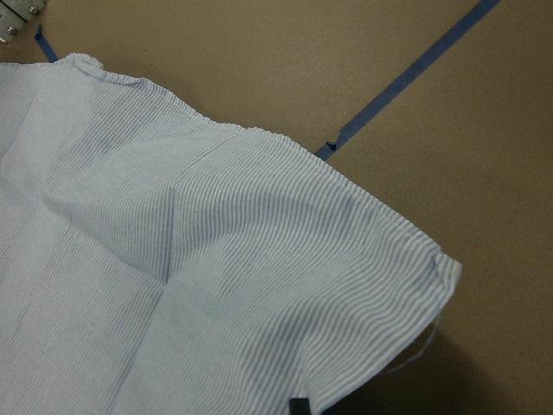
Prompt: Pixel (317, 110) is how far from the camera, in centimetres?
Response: 28.0 centimetres

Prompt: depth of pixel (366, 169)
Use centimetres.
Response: 25.4 centimetres

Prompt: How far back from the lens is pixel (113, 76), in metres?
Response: 0.344 metres

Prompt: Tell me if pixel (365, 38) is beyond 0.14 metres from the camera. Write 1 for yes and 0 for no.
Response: 1

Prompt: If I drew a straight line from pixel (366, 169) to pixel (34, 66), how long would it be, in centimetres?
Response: 35.1 centimetres

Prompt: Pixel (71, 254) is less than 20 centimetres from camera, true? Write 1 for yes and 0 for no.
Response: 0

